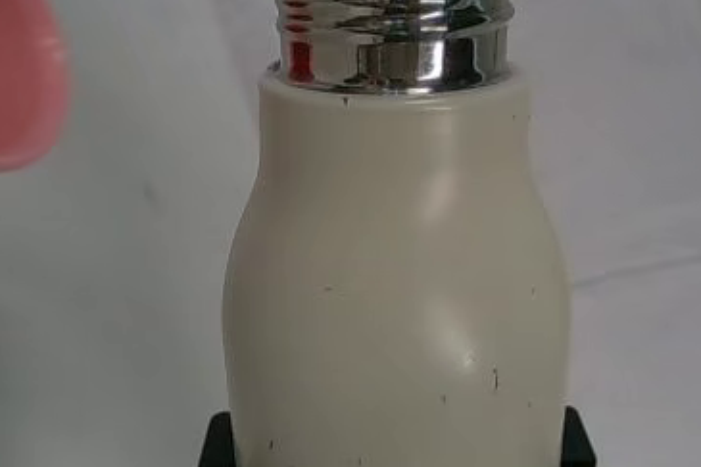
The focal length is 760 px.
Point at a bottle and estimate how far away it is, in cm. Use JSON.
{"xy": [394, 300], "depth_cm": 12.0}
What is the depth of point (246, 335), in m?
0.133
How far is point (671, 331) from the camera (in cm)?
50.5
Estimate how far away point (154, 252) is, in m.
0.339
